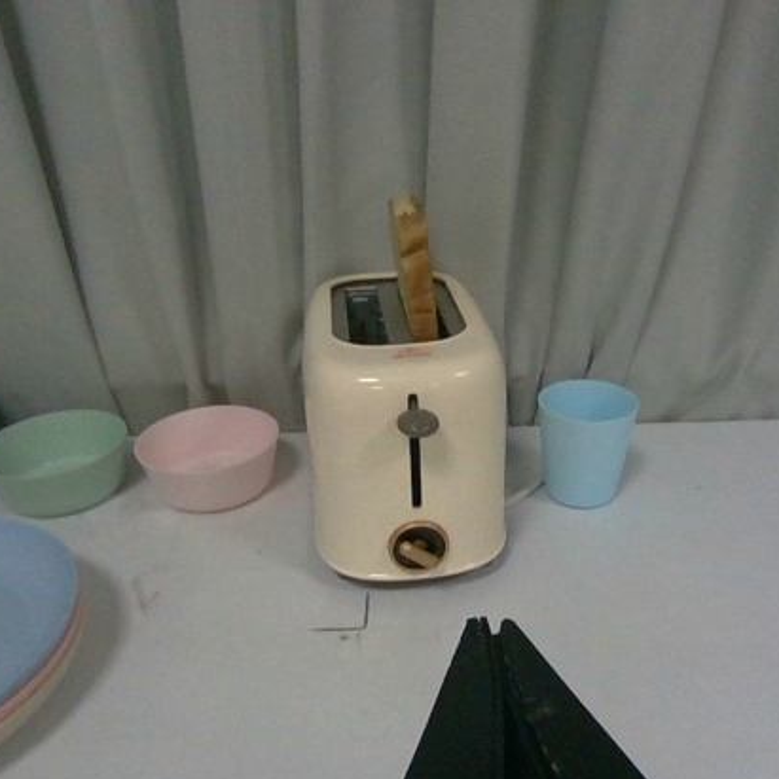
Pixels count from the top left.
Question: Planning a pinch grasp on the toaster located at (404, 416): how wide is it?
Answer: 125 mm

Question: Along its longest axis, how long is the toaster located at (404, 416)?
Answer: 189 mm

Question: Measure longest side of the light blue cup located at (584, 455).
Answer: 103 mm

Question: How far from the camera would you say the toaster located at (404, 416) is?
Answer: 432 mm

